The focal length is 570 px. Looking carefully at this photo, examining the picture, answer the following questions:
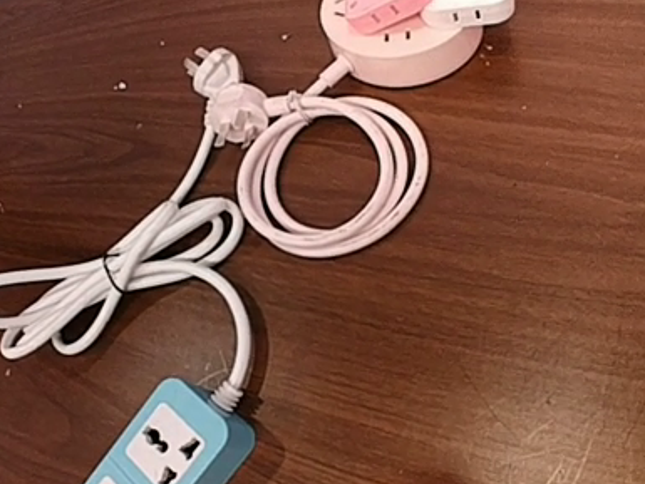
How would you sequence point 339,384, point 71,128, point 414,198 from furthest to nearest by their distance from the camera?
point 71,128 > point 414,198 > point 339,384

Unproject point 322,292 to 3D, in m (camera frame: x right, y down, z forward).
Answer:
(0.000, 0.026, 0.298)

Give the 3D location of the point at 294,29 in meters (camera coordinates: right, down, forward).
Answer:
(-0.018, -0.153, 0.390)

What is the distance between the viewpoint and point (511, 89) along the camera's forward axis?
31.6 centimetres

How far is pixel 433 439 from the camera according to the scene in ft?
0.819

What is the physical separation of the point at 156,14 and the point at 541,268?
1.232 feet

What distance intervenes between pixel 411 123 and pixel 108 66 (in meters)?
0.274

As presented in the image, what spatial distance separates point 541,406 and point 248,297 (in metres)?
0.164

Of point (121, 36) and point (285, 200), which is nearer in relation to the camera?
point (285, 200)

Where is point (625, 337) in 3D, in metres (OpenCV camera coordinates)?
(0.145, 0.042, 0.242)

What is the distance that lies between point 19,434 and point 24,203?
0.185m

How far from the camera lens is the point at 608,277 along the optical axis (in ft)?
0.840

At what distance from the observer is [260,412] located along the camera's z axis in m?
0.280

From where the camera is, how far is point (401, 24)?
12.26 inches

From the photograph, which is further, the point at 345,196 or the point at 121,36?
the point at 121,36

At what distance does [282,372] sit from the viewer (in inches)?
11.25

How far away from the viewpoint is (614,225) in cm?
26.5

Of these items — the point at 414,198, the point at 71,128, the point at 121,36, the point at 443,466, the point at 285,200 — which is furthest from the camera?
the point at 121,36

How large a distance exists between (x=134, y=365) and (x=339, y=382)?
0.124m

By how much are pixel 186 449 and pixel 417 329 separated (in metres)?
0.127

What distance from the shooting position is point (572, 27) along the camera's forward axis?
1.054 feet

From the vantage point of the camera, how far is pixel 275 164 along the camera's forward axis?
0.335 meters
